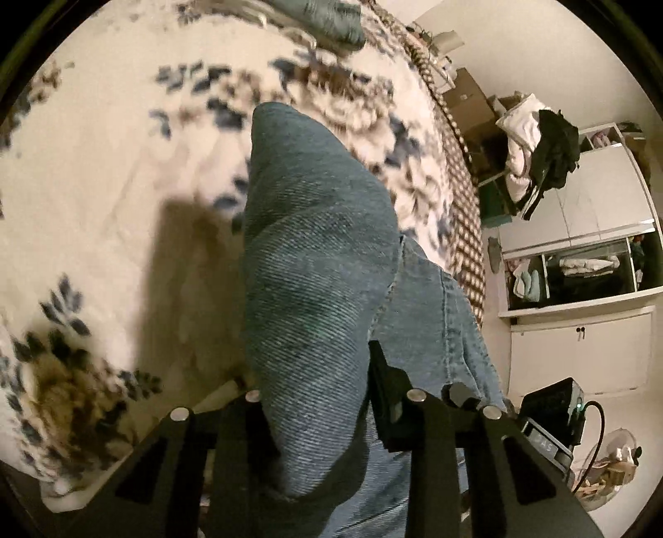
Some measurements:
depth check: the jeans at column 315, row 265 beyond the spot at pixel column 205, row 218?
No
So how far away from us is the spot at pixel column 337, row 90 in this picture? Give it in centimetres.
29.9 centimetres
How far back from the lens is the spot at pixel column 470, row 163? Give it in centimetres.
57.4 centimetres
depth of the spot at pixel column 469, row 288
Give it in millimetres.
446 millimetres
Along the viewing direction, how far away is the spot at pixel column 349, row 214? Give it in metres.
0.097 metres
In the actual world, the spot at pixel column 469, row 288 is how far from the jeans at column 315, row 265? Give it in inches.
17.7 inches
